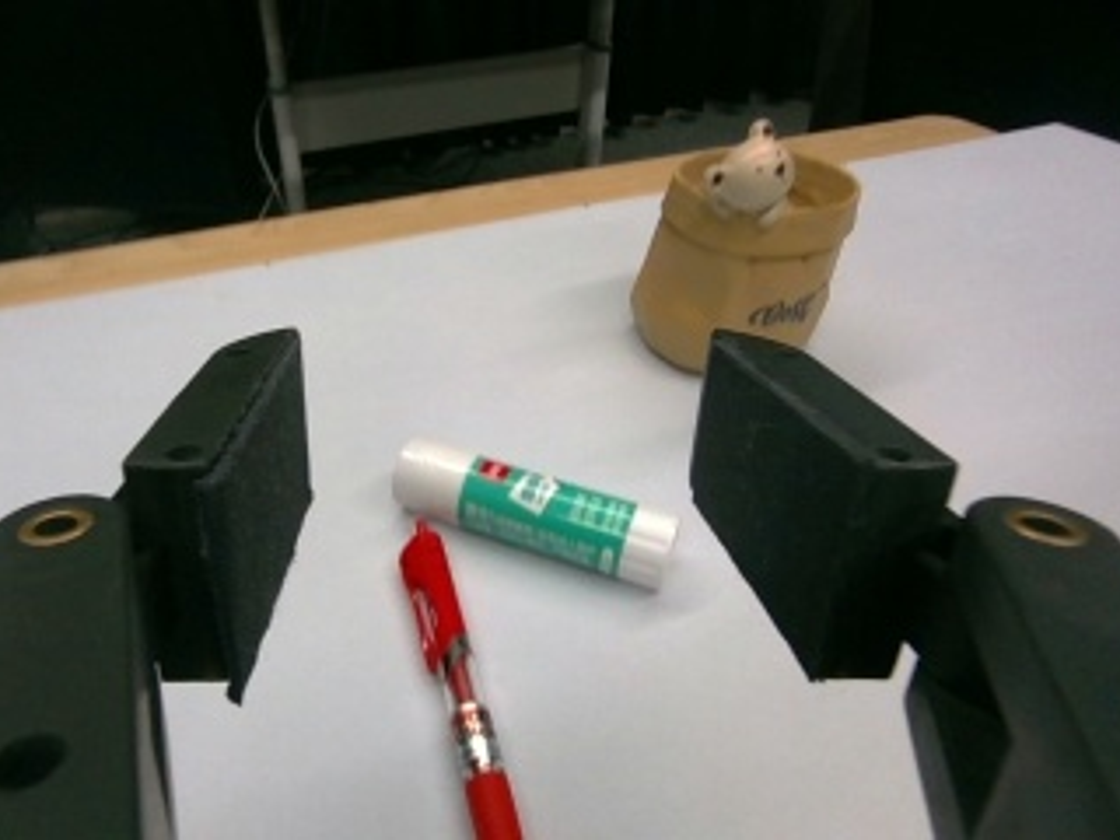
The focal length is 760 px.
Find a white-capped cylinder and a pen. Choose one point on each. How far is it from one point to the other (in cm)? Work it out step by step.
White-capped cylinder: at (460, 488), depth ~ 25.8 cm
Pen: at (421, 558), depth ~ 24.8 cm
Offset in the image plane ~ 2.5 cm
Depth offset = 25.8 - 24.8 = 1.0 cm
Distance = sqrt(offset in the image plane**2 + depth offset**2) = sqrt(2.5**2 + 1.0**2) = 2.7 cm
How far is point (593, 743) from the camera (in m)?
0.21
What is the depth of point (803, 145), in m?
0.59
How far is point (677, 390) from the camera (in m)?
0.33
